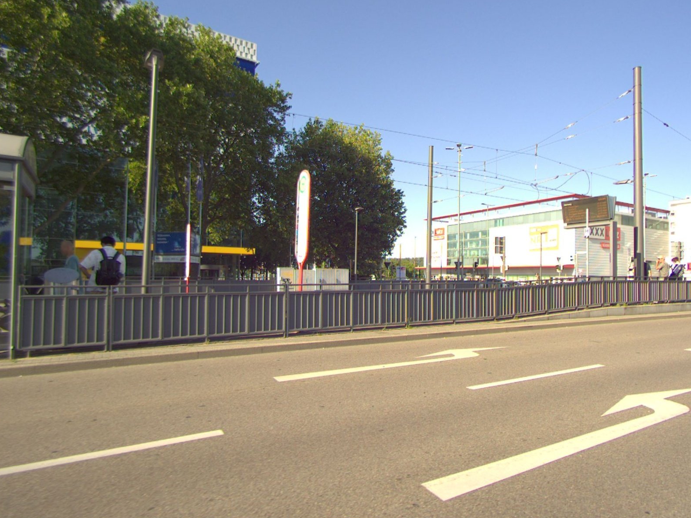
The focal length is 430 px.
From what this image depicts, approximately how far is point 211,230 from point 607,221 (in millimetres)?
36959

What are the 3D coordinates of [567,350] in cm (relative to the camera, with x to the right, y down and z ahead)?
(401, 160, 761)

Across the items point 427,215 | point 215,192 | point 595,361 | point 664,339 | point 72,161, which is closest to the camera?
point 595,361

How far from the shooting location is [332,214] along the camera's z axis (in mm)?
41178

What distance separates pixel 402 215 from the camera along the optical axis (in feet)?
150

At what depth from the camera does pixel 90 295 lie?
21.1 ft

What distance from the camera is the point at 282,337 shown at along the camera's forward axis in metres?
7.82

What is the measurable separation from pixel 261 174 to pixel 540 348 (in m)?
31.8

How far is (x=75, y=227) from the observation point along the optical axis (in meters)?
48.6

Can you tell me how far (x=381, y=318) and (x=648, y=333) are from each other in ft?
20.9

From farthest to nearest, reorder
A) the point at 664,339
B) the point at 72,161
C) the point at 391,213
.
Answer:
the point at 391,213 → the point at 72,161 → the point at 664,339

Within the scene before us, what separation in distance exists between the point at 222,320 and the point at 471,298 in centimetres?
606

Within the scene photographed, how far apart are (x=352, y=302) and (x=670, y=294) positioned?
45.8 ft

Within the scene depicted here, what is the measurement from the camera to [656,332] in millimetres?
10304

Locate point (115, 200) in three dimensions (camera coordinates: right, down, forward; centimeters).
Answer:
(-1713, -417, 3283)

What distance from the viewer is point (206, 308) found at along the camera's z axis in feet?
24.1

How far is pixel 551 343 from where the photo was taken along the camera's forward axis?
27.6 feet

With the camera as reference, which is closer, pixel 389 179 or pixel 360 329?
pixel 360 329

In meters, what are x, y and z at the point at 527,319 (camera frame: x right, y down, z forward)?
(4.76, 1.53, 11.03)

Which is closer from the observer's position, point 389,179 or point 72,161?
point 72,161

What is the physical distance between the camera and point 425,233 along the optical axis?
2564cm

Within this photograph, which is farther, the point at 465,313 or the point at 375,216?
the point at 375,216

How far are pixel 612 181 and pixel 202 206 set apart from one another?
31.2 meters
